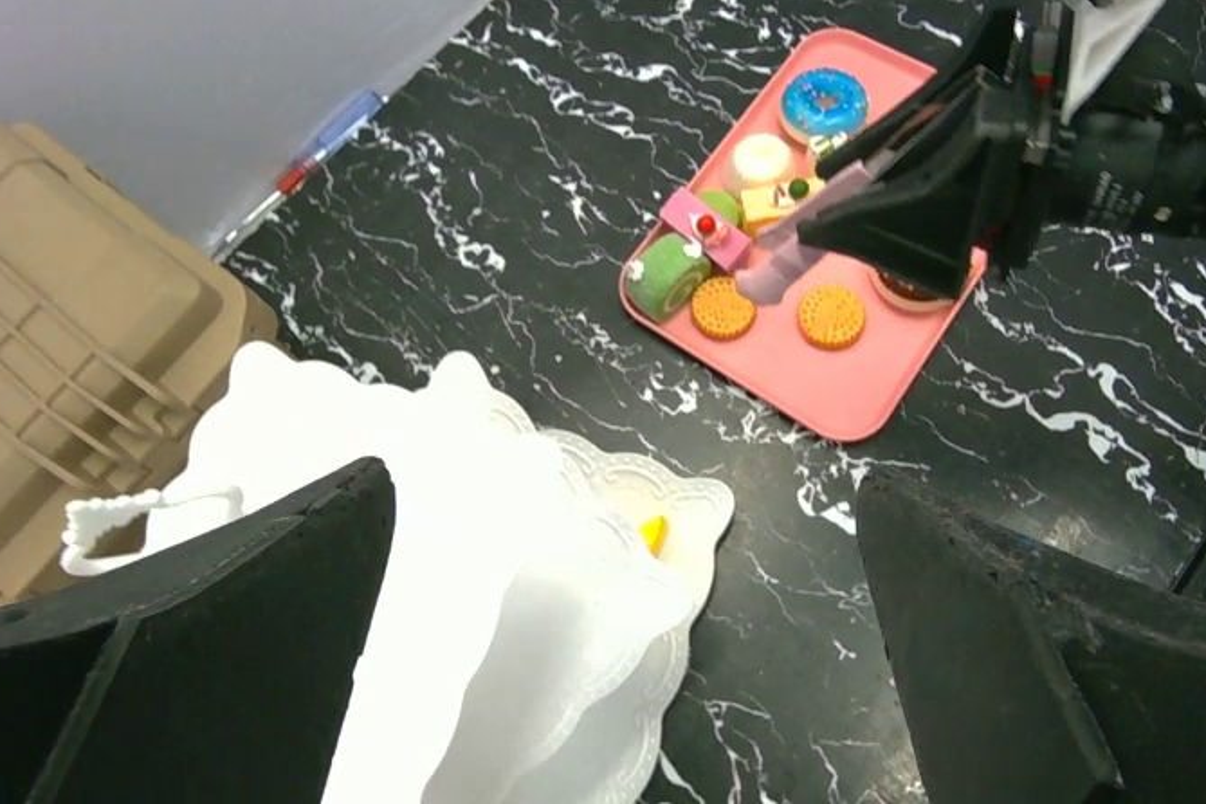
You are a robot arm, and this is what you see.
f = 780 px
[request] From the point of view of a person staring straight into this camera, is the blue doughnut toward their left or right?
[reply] left
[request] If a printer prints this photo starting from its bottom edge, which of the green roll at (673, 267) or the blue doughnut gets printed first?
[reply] the green roll
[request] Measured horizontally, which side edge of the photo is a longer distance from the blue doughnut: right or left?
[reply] left
